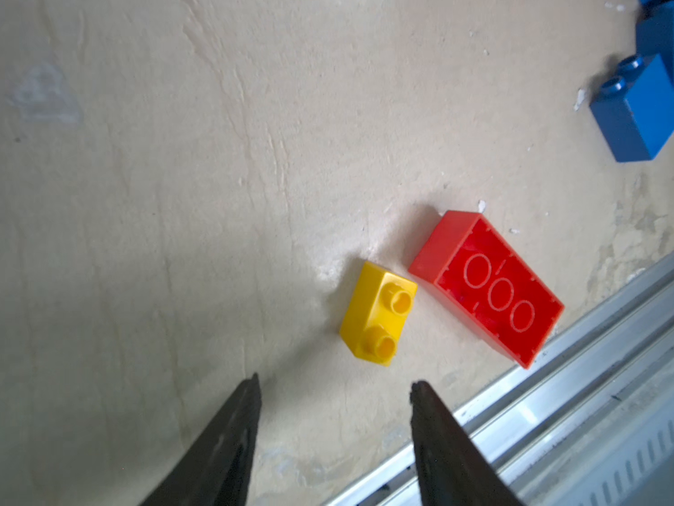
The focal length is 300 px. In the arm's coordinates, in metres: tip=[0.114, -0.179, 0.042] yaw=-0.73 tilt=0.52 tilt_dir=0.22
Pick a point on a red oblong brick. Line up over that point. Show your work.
Red oblong brick: pixel (488, 287)
Going straight down, the gripper lands at: (318, 357)
Error right in the image ≈ 0.065 m
Error up in the image ≈ 0.026 m
Image right, in the arm's axes = (cos(yaw), sin(yaw)) = (cos(-0.73), sin(-0.73)) = (0.745, -0.667)
Image up, in the arm's axes = (-sin(yaw), cos(yaw)) = (0.667, 0.745)
Move = error right × image right + error up × image up = 0.065 × (0.745, -0.667) + 0.026 × (0.667, 0.745) = (0.066, -0.024) m
Target = tip + move = (0.114, -0.179) + (0.066, -0.024) = (0.180, -0.203) m
Length of the move = √(0.066² + (-0.024)²) = 0.070 m
Lined up to begin with (within 0.02 m)? 0.070 ≥ 0.02, so no
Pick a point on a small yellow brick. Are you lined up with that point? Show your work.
Small yellow brick: pixel (378, 313)
Going straight down, the gripper lands at: (318, 357)
Error right in the image ≈ 0.018 m
Error up in the image ≈ 0.020 m
Image right, in the arm's axes = (cos(yaw), sin(yaw)) = (cos(-0.73), sin(-0.73)) = (0.745, -0.667)
Image up, in the arm's axes = (-sin(yaw), cos(yaw)) = (0.667, 0.745)
Move = error right × image right + error up × image up = 0.018 × (0.745, -0.667) + 0.020 × (0.667, 0.745) = (0.027, 0.003) m
Target = tip + move = (0.114, -0.179) + (0.027, 0.003) = (0.141, -0.176) m
Length of the move = √(0.027² + 0.003²) = 0.027 m
Lined up (within 0.02 m)? 0.027 ≥ 0.02, so no
